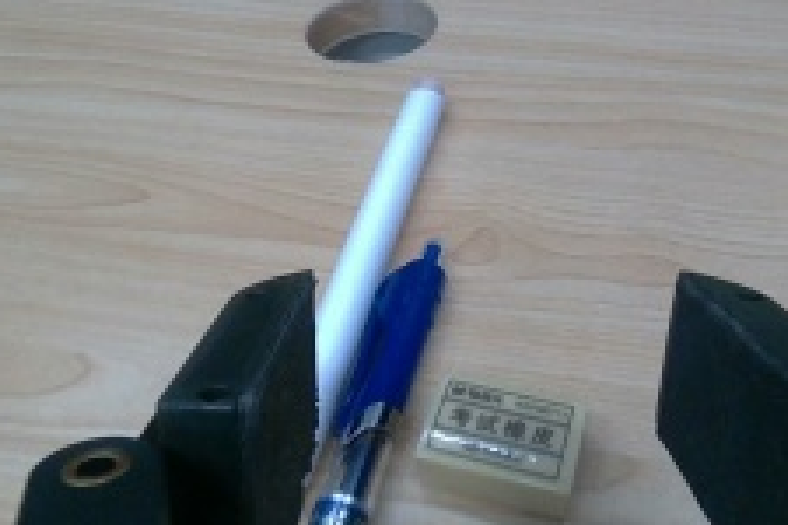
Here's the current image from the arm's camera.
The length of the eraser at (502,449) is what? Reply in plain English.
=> Roughly 3.1 centimeters at its longest.
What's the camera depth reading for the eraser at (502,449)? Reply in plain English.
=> About 15.4 centimeters.
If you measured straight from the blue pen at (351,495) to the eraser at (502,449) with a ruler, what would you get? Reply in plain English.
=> Just about 3.2 centimeters.
